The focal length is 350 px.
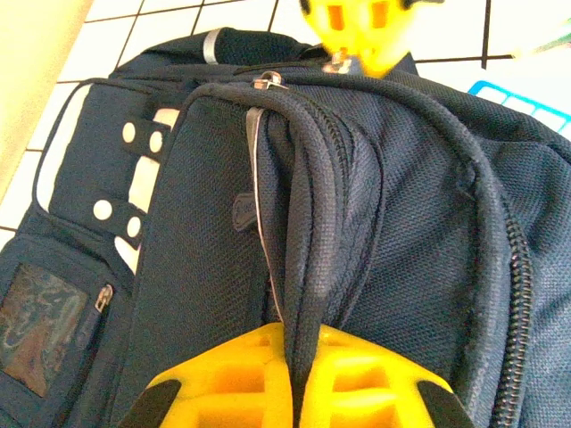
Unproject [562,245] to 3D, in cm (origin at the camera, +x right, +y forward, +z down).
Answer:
(10.5, 13.2, 1.1)

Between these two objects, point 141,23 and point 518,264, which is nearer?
point 518,264

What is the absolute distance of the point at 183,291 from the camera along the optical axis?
151 millimetres

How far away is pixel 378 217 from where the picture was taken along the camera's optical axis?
12.7cm

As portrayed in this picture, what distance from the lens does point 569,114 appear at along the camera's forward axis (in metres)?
0.238

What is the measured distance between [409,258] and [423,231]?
1.1 cm

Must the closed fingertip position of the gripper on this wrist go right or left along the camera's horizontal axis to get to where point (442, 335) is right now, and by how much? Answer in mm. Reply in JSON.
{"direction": "right", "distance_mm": 50}

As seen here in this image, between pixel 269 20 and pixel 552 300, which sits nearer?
pixel 552 300

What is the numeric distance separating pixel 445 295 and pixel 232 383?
0.260ft

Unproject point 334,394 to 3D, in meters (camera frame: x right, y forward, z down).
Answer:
(0.009, 0.061, 0.031)

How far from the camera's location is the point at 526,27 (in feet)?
0.889

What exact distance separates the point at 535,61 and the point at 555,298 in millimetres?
213

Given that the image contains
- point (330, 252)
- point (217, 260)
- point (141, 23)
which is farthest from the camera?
point (141, 23)

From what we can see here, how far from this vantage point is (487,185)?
12.5 centimetres

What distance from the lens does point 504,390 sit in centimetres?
10.9

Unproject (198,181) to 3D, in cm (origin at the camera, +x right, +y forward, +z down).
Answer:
(-3.7, 15.4, -1.5)

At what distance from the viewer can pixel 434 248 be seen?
0.407 feet

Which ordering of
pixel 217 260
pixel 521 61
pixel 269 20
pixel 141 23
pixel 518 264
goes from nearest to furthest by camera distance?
pixel 518 264
pixel 217 260
pixel 521 61
pixel 269 20
pixel 141 23

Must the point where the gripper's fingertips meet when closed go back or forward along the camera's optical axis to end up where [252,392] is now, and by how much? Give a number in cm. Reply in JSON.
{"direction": "back", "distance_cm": 2.5}

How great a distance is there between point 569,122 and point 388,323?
22.0cm

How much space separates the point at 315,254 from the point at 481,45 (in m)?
0.287

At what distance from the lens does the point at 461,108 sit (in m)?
0.172

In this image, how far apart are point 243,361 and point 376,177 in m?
0.084

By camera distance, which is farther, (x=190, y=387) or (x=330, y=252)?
(x=330, y=252)

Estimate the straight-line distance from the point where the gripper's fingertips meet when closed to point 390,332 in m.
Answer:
0.043

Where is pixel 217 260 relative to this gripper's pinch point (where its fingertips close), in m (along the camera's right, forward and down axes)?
(-0.028, 0.049, -0.016)

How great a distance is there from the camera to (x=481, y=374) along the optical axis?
0.106m
